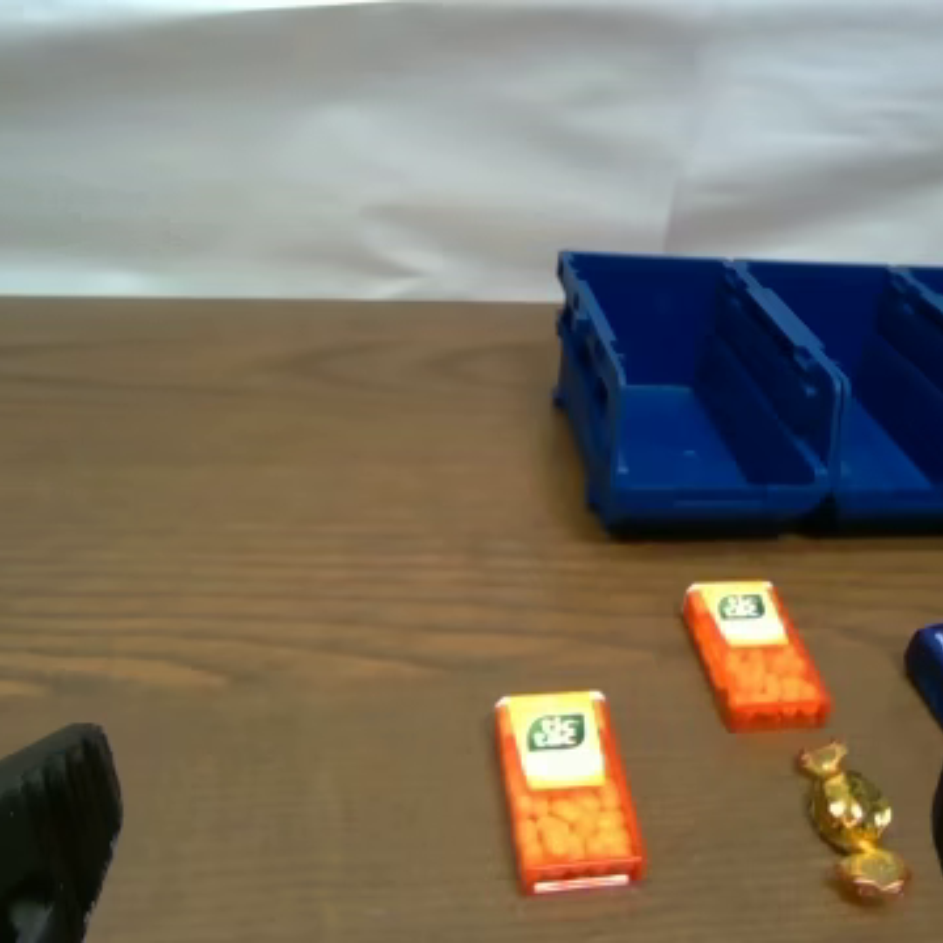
Give three numbers, x, y, z, in cm: the position of the gold candy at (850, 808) relative to the camera, with axes x right, y down, z forward.
(10.7, 10.5, 26.6)

